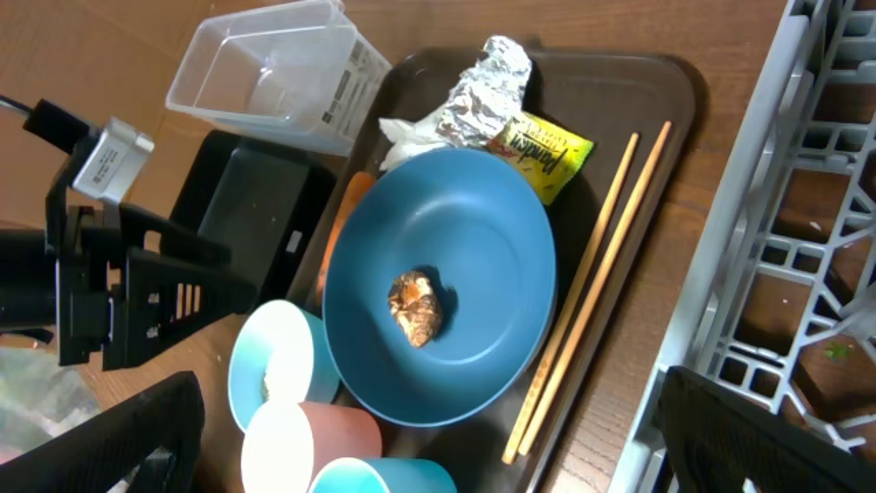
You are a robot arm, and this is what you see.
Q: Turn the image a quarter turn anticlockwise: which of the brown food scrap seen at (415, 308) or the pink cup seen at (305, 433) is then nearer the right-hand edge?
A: The pink cup
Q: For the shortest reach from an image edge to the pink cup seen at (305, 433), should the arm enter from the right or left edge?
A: Left
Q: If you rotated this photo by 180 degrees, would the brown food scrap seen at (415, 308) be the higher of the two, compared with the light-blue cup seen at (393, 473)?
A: No
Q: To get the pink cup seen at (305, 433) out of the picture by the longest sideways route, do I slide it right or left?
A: Right
